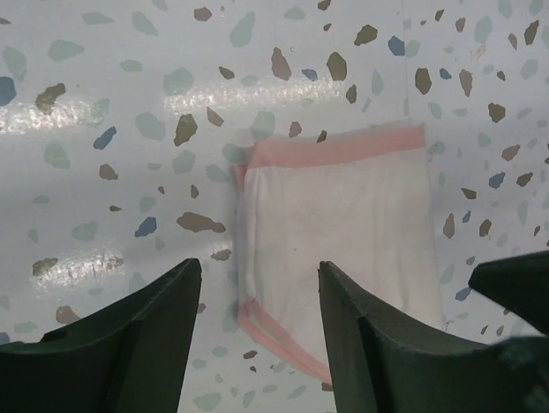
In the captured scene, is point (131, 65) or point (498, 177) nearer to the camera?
point (131, 65)

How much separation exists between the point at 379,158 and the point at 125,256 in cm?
18.8

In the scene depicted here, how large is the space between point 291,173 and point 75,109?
0.135 m

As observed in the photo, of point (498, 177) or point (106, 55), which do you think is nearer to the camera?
point (106, 55)

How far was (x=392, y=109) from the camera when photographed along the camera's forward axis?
25.1 cm

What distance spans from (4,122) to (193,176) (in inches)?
4.08

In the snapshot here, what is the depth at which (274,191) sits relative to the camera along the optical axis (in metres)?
0.236

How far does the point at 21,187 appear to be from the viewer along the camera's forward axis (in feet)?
0.634

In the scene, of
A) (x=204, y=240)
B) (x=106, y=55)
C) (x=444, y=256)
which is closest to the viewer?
(x=106, y=55)

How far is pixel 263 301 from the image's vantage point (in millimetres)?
247

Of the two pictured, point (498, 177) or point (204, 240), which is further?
point (498, 177)

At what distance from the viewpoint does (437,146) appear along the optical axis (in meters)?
0.268

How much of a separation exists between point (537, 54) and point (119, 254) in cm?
35.8

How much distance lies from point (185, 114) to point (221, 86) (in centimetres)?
2.9

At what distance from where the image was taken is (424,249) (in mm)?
281

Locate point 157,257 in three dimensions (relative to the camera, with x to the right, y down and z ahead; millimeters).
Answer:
(-75, 33, 221)

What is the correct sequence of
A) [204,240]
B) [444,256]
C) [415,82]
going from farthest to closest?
[444,256] → [415,82] → [204,240]

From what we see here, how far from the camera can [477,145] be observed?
0.279 meters

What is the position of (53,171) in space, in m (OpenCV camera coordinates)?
(-0.126, -0.020, 0.196)

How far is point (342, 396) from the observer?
10.0cm

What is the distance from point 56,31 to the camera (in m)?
0.186

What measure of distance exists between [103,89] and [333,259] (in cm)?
18.7

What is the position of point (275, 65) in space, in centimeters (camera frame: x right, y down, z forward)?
(0.1, -9.1, 22.2)
